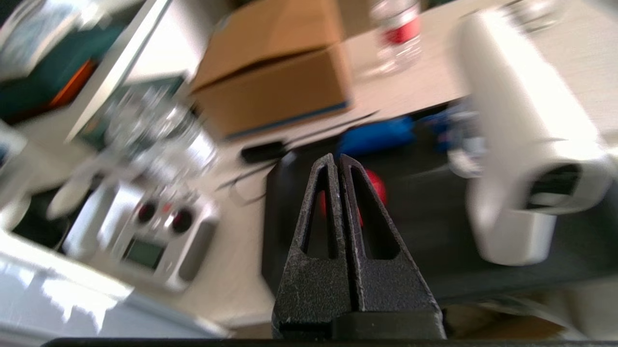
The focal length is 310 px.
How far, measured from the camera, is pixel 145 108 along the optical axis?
55.6 centimetres

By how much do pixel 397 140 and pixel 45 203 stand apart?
0.713 m

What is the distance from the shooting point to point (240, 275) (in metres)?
0.481

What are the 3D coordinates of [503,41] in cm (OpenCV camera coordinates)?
(16.7, -11.4, 26.6)

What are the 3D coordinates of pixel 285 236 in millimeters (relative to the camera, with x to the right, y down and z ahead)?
(-35, 92, 464)

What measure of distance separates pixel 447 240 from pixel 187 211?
398mm

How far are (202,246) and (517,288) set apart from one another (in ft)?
1.403

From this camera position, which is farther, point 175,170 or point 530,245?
point 175,170

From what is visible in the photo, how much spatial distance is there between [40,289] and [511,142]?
0.388m

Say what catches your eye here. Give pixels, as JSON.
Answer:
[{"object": "red fruit", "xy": [376, 184]}, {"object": "cardboard box", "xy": [271, 81]}]

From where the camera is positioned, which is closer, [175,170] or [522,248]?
[522,248]

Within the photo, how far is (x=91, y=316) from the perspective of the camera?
0.952ft

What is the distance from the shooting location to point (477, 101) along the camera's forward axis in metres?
0.277

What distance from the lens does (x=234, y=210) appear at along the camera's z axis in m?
0.563

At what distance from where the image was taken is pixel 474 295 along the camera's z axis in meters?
0.328

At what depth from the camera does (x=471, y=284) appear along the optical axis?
335mm

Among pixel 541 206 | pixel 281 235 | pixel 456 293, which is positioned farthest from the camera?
pixel 281 235

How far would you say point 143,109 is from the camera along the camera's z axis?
1.826ft
